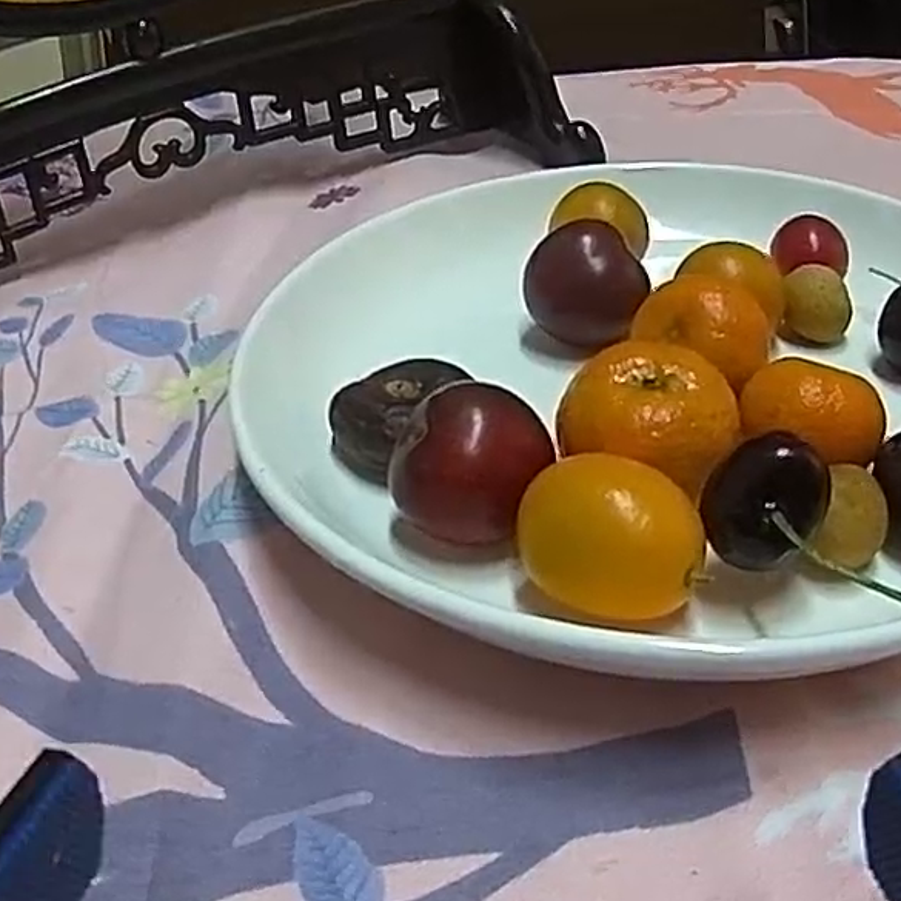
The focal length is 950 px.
Q1. quick one: does the plate @ [422, 276] move right or left to get to the dark cherry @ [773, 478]?
Options: right | left
A1. right

Q2. Is the dark cherry under 0.017 metres across?
Options: No | Yes
A2. No

Q3. Is the dark cherry located up or down from the plate @ [422, 276], as seen in the picture?
Options: up | down
A3. down

Q4. depth relative to the camera, the plate @ [422, 276] vs the dark cherry: farther or closer?
Options: farther | closer
A4. farther

